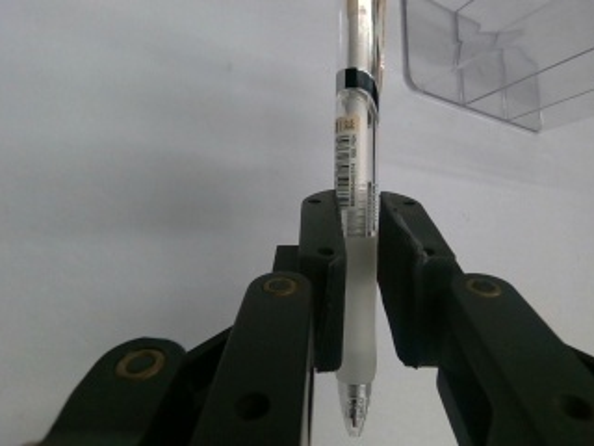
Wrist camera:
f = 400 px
Input: Tell me if the surface at (477, 357) is farther away than the surface at (229, 138). Write 1 for yes and 0 for no.
Output: 0
Input: Tell me if the surface at (123, 145) is farther away than the surface at (398, 394). Write 1 for yes and 0 for no.
Output: 0
Input: Tell me if the surface at (112, 329) is farther away than the surface at (331, 214). Write 1 for yes and 0 for no.
Output: 1
Input: Distance from camera to the surface at (34, 354): does it exceed 7 centimetres? Write 1 for yes and 0 for no.
Output: 1
Input: How far off is the surface at (123, 145) from the surface at (34, 354) (centimeters)?
Output: About 6.6 centimetres apart.
Input: How far does the surface at (477, 357) sit from the surface at (229, 138) (centimeters)?
Output: approx 12.0 centimetres
